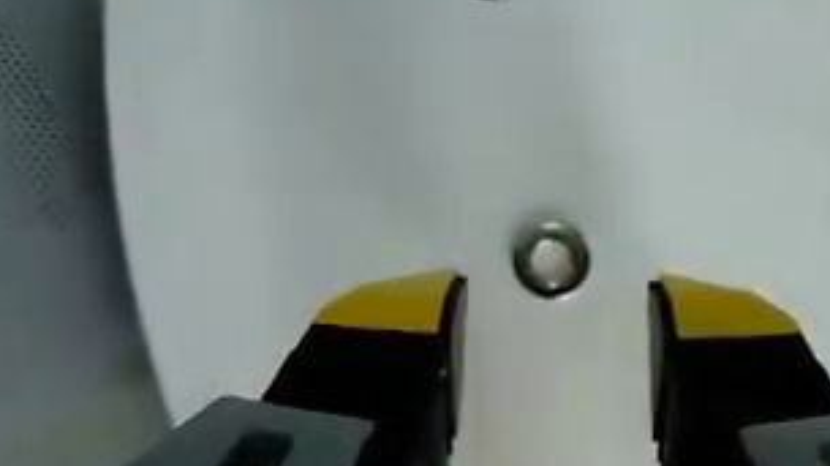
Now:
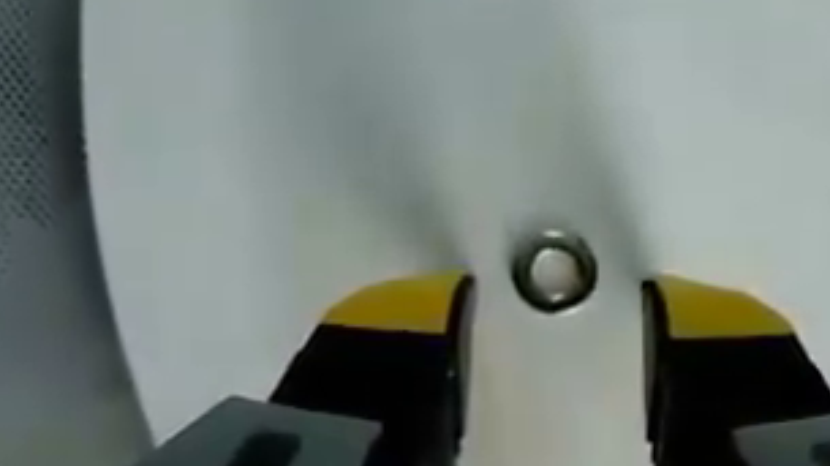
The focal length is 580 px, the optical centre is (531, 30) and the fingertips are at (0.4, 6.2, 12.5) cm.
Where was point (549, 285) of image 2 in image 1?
[546, 272]
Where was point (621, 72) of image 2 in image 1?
[614, 80]
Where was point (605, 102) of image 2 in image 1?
[599, 108]
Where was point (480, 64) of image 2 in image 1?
[484, 71]
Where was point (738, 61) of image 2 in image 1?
[723, 71]
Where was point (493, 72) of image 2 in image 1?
[496, 79]
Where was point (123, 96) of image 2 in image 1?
[145, 97]
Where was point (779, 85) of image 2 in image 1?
[760, 94]
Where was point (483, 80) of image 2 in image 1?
[486, 87]
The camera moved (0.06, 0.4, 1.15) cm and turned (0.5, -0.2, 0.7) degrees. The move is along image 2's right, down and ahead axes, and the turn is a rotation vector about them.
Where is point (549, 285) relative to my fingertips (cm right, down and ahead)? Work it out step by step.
Match in image 1: (546, 272)
Lens distortion: too large to triangulate
Depth: about 11.8 cm
Right of the camera: about 0.4 cm
Down from the camera: about 5.6 cm
Offset = (right, down, depth) - fingertips = (0.4, 5.6, 11.8) - (0.4, 6.2, 12.5) = (0.0, -0.6, -0.7) cm
Would the fingertips close on that exact spot? yes
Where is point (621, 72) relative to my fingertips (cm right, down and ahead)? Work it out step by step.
Match in image 1: (614, 80)
Lens distortion: small
With the camera's turn undone = (614, 80) rotated by (-0.5, 0.2, -0.7) degrees = (617, 84)
Disparity in y = 84 - 72 = 12 px
Pixels from centre = 84 - 30 = 54 px
Depth = (focal length * move down - pixels from centre * move ahead) / disparity = (580 * 0.4 - 54 * 1.15) / 12 = (232 - 62.1) / 12 = 169.9 / 12 = 14.2 cm
Right of the camera = (x - centre x) * depth / focal length = (621 - 531) * 14.2 / 580 = 2.2 cm
Down from the camera = (y - centre y) * depth / focal length = (72 - 30) * 14.2 / 580 = 1.0 cm
Offset = (right, down, depth) - fingertips = (2.2, 1.0, 14.2) - (0.4, 6.2, 12.5) = (1.8, -5.2, 1.7) cm
Would the fingertips close on that exact spot? no
